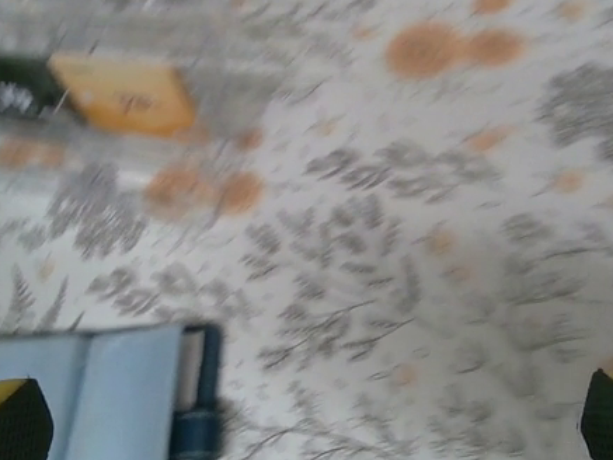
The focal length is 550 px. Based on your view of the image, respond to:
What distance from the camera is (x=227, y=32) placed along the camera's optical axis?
38.6 cm

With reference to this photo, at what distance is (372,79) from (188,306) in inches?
6.76

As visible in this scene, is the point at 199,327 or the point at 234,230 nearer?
the point at 199,327

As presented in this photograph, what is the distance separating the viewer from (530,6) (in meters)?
0.321

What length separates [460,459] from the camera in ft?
0.751

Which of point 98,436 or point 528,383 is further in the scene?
point 98,436

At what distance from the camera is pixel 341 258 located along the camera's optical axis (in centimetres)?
28.4

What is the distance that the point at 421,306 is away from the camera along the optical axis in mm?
261

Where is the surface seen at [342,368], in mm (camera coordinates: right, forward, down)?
(17, 259, 64)

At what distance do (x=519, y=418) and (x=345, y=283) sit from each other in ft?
0.320

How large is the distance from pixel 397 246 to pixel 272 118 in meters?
0.119

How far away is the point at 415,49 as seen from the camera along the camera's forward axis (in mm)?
331

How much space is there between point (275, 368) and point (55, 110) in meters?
0.207

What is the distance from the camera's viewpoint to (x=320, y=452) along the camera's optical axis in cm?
24.5

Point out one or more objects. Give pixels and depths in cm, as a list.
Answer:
- card holder (97, 418): 27.0 cm
- box (91, 94): 31.0 cm

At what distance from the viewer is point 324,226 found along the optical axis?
0.294 m

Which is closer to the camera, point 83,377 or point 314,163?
point 83,377

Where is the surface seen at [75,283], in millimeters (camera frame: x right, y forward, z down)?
(-136, 324, 31)
